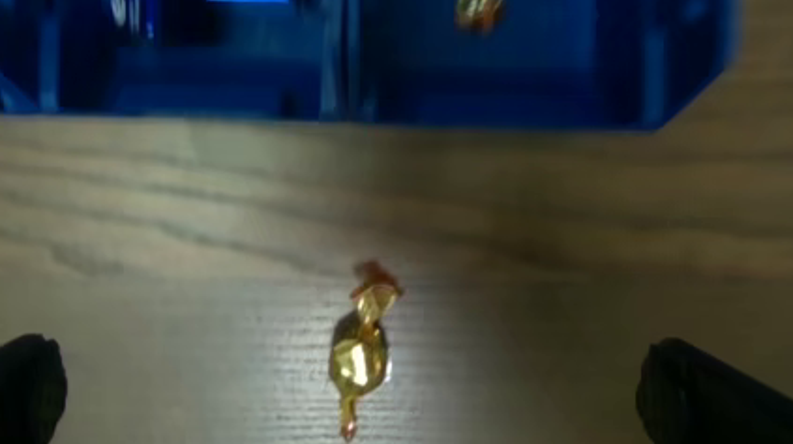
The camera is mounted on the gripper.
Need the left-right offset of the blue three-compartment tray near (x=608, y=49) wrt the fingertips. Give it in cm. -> right 8.7 centimeters
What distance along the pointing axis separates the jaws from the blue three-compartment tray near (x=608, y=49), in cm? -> 14.1 centimeters
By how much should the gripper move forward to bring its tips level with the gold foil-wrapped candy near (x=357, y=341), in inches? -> 3.7 inches
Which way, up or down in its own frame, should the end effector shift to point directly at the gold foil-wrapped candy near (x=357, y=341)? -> down
